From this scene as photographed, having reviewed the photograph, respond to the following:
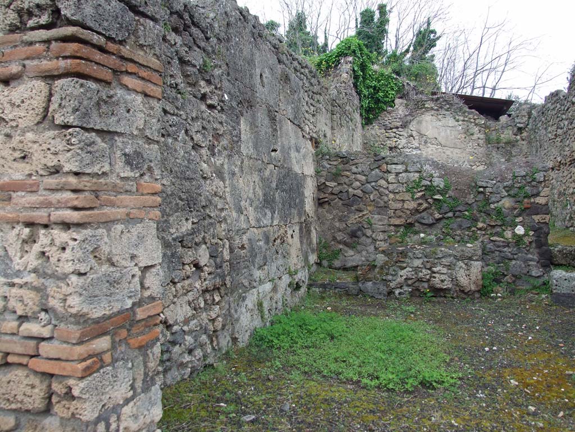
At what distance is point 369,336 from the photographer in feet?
14.2

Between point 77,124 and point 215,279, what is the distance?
6.63 ft

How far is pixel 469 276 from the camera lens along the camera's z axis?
6.02m

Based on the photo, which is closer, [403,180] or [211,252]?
[211,252]

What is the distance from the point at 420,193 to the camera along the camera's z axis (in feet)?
22.1

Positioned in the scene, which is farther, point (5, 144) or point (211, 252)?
point (211, 252)

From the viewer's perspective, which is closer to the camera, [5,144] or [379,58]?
[5,144]

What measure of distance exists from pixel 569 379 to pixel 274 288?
2994mm

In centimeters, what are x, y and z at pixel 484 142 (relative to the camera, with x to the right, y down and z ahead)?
(647, -242, 1343)

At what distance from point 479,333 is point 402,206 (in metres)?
2.59

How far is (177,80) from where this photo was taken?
3150mm

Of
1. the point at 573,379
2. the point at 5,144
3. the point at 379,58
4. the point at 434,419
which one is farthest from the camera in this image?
the point at 379,58

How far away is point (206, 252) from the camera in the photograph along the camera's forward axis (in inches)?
137

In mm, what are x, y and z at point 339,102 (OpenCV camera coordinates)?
(1139, -2494, 8984)

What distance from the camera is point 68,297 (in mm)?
1793

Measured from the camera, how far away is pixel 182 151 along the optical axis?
3199 millimetres

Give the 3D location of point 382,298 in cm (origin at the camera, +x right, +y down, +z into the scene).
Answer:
(142, 124, 612)

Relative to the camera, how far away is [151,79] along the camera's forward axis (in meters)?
2.24

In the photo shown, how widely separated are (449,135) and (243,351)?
1177cm

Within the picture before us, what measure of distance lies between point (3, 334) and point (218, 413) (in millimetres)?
1489

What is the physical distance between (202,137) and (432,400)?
2790 millimetres

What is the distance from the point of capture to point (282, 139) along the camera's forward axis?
544cm

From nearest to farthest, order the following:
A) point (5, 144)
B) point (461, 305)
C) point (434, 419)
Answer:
point (5, 144), point (434, 419), point (461, 305)
